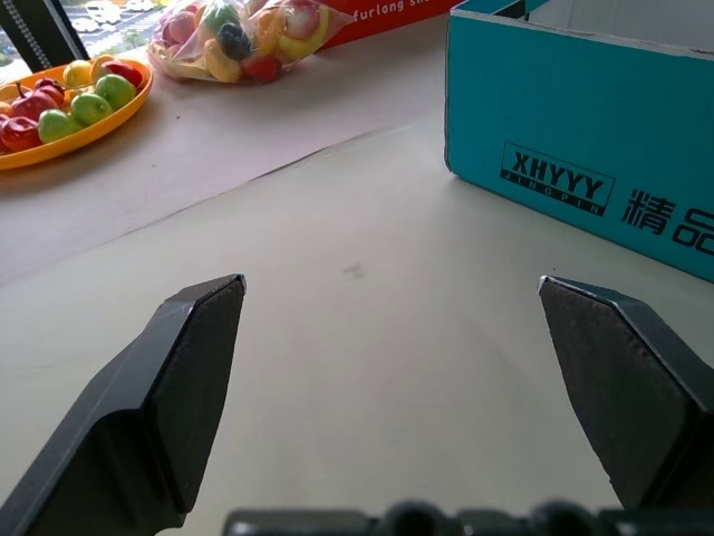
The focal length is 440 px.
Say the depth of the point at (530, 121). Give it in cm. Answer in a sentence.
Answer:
In this image, the depth of the point at (530, 121) is roughly 18.9 centimetres.
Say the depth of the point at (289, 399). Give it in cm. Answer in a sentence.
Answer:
In this image, the depth of the point at (289, 399) is roughly 16.3 centimetres.
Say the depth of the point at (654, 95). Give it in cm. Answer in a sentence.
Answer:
In this image, the depth of the point at (654, 95) is roughly 14.9 centimetres.
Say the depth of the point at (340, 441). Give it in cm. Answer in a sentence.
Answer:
In this image, the depth of the point at (340, 441) is roughly 14.8 centimetres.
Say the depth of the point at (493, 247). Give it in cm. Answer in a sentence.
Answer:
In this image, the depth of the point at (493, 247) is roughly 20.4 centimetres.
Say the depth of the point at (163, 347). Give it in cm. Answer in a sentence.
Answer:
In this image, the depth of the point at (163, 347) is roughly 6.7 centimetres.
